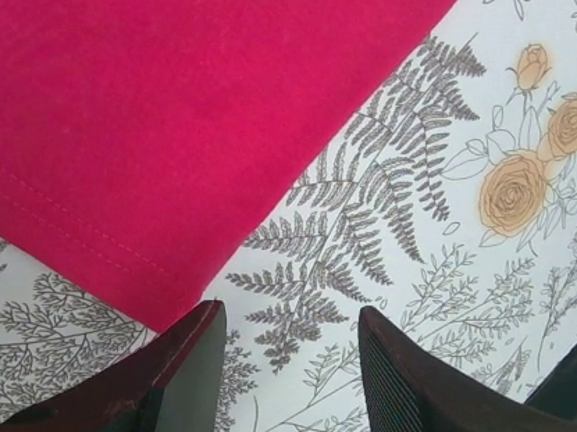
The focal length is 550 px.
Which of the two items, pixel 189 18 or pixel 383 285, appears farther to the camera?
pixel 383 285

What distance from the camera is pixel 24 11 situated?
0.531ft

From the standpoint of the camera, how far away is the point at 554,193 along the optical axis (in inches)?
10.44

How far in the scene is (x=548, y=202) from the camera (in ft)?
0.873

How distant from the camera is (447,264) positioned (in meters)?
0.254

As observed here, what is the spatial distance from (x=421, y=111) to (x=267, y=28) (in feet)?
0.242

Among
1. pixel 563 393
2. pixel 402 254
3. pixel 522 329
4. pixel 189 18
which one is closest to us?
pixel 189 18

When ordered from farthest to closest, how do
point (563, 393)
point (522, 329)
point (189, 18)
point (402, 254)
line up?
point (563, 393) > point (522, 329) > point (402, 254) > point (189, 18)

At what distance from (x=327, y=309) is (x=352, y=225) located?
3.9cm

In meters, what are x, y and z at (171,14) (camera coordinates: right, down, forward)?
(-0.037, -0.064, 0.177)

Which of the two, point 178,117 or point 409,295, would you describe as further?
point 409,295

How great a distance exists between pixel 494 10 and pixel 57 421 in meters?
0.220

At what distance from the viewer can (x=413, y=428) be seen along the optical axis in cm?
7.8

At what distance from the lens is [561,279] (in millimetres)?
287

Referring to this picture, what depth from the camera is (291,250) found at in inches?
8.71

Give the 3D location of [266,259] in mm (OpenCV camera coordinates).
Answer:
(-9, 17, 218)

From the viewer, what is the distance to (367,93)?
0.211 metres

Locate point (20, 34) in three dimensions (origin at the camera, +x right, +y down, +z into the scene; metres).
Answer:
(-0.079, -0.053, 0.163)

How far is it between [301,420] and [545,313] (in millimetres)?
146

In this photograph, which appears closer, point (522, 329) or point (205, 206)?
point (205, 206)

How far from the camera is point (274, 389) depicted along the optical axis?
239 mm

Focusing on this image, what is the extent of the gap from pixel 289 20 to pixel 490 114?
101mm

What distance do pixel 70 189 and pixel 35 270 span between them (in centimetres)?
3.2
